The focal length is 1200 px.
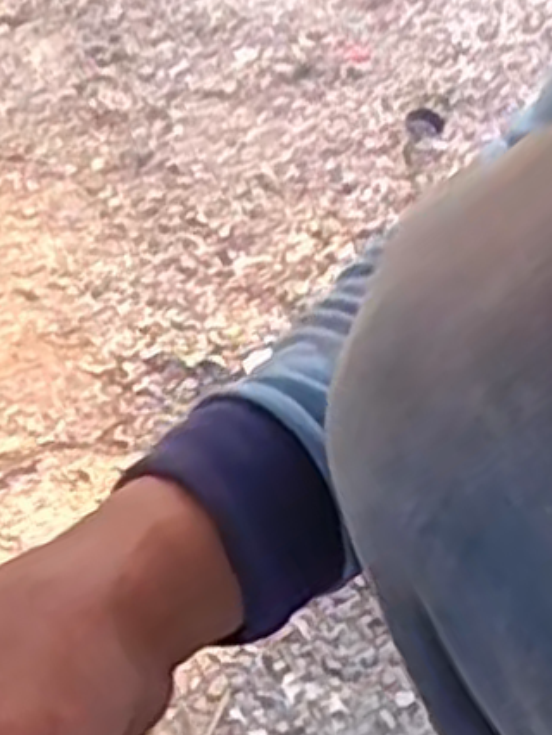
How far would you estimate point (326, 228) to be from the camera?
3.611 feet

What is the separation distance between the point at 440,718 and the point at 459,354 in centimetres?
14.3

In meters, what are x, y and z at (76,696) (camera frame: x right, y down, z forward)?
(-0.046, 0.076, 0.274)

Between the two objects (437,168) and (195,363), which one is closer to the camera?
(195,363)

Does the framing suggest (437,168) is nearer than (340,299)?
No

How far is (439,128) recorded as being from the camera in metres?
1.270

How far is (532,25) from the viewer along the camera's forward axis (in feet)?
4.945

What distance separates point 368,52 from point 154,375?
2.179 feet

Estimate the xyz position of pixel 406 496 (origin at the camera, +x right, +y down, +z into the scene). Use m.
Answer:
(0.029, 0.029, 0.266)

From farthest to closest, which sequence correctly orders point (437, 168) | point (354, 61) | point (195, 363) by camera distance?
1. point (354, 61)
2. point (437, 168)
3. point (195, 363)

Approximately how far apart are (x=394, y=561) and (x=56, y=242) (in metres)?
0.841

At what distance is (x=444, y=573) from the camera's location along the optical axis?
0.885 ft

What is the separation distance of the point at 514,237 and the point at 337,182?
923mm

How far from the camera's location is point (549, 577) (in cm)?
24.9

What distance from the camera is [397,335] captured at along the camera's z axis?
0.877 feet

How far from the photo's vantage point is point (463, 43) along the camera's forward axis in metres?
1.462

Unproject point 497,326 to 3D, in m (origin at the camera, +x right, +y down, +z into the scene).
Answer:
(0.045, -0.008, 0.244)

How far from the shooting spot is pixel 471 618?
0.273 m

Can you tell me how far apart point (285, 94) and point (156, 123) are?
0.518ft

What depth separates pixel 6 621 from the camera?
10.88 inches

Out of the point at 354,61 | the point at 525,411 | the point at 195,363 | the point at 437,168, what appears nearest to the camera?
the point at 525,411

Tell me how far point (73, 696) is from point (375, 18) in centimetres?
135.9

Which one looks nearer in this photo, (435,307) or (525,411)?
(525,411)
